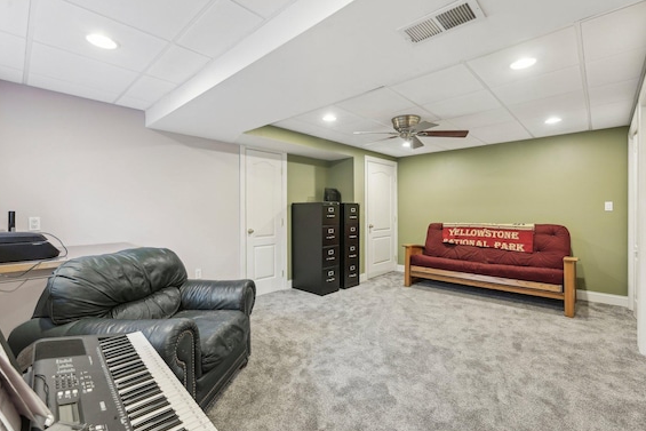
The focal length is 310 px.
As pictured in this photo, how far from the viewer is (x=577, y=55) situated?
211 cm

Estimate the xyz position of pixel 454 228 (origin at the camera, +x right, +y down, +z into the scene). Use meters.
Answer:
(2.12, 0.20, 4.89)

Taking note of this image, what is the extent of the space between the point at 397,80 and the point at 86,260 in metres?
2.48

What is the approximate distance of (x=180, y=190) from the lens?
11.9 ft

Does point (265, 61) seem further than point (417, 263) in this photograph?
No

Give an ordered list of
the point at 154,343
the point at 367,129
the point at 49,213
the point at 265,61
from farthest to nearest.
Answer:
the point at 367,129 → the point at 49,213 → the point at 265,61 → the point at 154,343

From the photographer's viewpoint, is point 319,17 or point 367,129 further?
point 367,129

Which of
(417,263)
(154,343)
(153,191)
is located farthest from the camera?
(417,263)

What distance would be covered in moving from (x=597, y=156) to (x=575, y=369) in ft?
10.1

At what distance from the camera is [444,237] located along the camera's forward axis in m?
4.94

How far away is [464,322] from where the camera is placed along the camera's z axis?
10.8 feet

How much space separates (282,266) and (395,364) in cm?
268

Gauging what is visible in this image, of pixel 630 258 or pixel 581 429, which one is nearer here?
pixel 581 429

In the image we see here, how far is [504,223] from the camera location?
185 inches

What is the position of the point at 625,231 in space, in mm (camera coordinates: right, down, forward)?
(3810, 201, 3797)

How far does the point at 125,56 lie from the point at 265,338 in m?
2.55

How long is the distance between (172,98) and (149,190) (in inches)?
43.6

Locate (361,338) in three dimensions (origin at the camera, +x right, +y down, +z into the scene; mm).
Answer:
(370, 1170, 2887)

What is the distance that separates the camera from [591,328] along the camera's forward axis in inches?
121

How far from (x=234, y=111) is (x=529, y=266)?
13.5ft

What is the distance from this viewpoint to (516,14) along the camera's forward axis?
4.90ft

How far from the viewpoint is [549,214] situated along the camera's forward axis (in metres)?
4.36

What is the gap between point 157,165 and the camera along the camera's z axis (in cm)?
345
